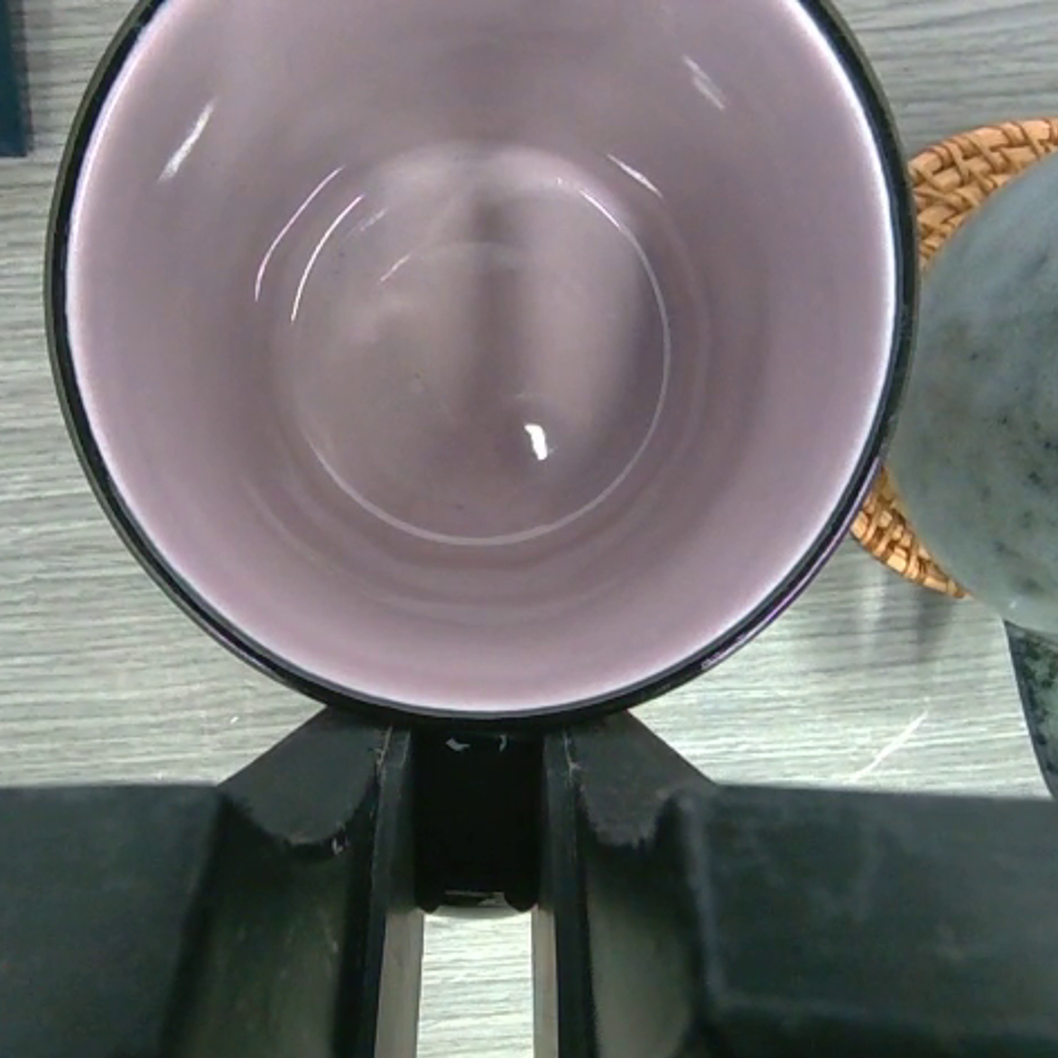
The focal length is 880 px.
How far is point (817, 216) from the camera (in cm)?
9.6
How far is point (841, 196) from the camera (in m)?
0.092
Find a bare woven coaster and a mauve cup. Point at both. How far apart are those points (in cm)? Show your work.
Bare woven coaster: at (958, 173), depth ≈ 18.9 cm
Mauve cup: at (478, 326), depth ≈ 13.0 cm
Gap across the image ≈ 11.5 cm
Depth gap = 18.9 − 13.0 = 5.9 cm
Straight-line distance = √(gap across the image² + depth gap²) = √(11.5² + 5.9²) = 12.9 cm
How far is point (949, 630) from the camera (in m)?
0.209
